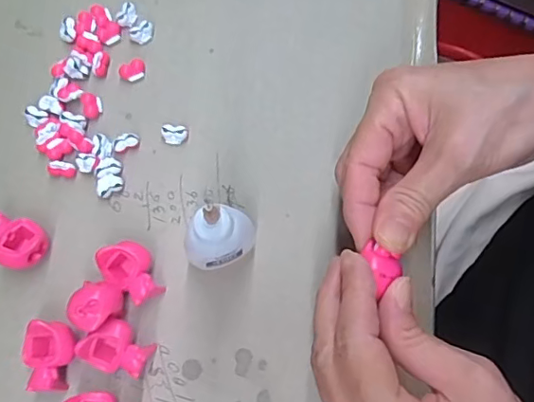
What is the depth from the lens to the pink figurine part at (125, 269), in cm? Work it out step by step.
Opposite edges: (110, 245), (140, 305)
True size across the line of sight ≈ 3.4 cm
Size in the image = √((140 - 110)² + (305 - 245)²) = 67 px
Focal length ≈ 540 px
Depth = focal length × true size / size in the image = 540 × 3.4 / 67 = 27.4 cm
